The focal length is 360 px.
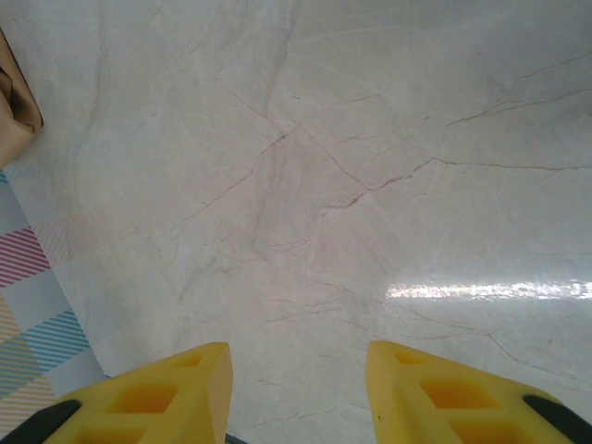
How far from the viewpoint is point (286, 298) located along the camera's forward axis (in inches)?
9.92

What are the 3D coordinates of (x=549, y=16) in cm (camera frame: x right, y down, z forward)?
(8.2, -6.6, 11.5)

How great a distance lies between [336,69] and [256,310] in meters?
0.185

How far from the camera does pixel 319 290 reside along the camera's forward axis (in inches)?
9.01

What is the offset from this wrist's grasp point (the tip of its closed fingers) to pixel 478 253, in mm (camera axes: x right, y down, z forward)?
(80, -22, 64)

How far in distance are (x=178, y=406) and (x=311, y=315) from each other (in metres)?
0.186

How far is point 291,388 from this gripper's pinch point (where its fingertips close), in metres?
0.219

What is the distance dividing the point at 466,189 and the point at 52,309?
0.772 m

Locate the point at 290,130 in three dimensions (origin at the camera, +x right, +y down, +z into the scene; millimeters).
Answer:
(0, -50, 197)

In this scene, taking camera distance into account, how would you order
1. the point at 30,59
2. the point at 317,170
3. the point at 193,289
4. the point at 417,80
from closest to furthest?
the point at 417,80 → the point at 317,170 → the point at 193,289 → the point at 30,59

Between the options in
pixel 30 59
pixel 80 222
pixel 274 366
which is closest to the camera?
pixel 274 366

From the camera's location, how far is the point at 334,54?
0.165m

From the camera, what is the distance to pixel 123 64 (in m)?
0.273

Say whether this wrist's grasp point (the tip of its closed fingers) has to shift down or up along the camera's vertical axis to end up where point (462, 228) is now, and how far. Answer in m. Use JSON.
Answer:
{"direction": "up", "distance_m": 0.033}

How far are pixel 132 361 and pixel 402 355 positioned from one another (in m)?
0.557

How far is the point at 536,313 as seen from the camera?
0.494ft

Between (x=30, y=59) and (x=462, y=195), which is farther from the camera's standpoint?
(x=30, y=59)

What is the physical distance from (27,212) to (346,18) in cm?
65.5

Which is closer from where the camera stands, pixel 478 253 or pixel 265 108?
pixel 478 253

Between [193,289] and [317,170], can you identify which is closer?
[317,170]

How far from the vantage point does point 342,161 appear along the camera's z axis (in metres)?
0.183

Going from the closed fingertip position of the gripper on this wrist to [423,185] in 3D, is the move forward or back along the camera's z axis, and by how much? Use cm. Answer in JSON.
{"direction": "forward", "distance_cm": 6.9}

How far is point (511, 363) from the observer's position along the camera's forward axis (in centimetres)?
16.6

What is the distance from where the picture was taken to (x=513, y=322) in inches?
6.22

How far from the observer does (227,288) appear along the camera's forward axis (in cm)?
29.5

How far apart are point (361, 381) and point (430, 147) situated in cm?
15.8

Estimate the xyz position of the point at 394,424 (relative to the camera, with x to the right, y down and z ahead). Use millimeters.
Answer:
(20, 39, 69)
